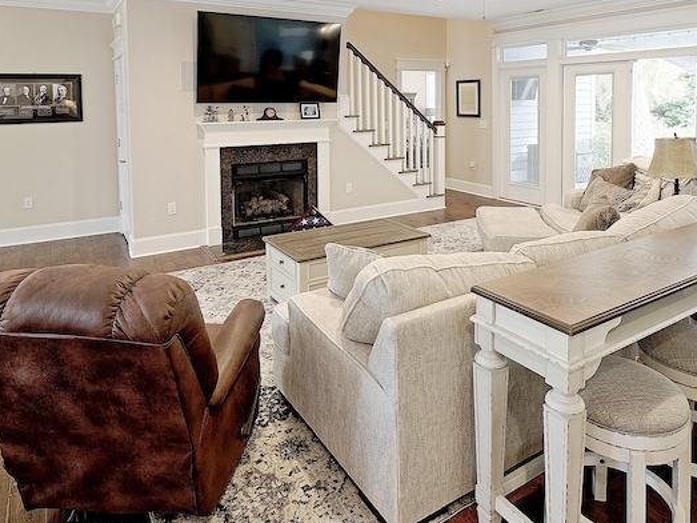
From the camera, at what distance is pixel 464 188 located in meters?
9.55

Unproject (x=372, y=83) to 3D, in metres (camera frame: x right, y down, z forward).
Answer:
(0.31, -2.26, 7.56)

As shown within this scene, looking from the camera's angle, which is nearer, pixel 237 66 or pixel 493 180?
pixel 237 66

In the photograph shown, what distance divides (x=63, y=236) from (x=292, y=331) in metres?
5.27

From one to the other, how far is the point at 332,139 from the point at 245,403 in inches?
205

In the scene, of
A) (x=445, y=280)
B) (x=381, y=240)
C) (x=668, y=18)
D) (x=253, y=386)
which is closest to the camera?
(x=445, y=280)

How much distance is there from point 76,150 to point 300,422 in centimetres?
530

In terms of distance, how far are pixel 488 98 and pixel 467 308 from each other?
7.45m

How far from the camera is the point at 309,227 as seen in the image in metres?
5.36

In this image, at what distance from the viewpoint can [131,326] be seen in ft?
5.49

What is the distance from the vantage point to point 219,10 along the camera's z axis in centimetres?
625

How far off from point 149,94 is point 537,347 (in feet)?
17.7

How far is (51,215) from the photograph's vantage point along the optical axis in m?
6.88

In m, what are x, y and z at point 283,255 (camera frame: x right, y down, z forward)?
(-0.46, -0.04, 4.24)

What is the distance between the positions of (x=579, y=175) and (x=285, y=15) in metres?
4.14

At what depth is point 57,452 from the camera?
194 cm

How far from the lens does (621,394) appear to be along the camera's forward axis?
180cm

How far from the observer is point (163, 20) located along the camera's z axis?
598 cm

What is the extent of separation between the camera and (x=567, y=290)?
177cm

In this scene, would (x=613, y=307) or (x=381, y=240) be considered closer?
(x=613, y=307)

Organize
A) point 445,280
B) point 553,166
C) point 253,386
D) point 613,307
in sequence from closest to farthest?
point 613,307 < point 445,280 < point 253,386 < point 553,166

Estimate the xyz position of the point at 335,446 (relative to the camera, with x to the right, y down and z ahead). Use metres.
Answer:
(-0.05, 0.74, 2.40)

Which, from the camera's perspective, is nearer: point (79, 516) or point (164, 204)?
point (79, 516)
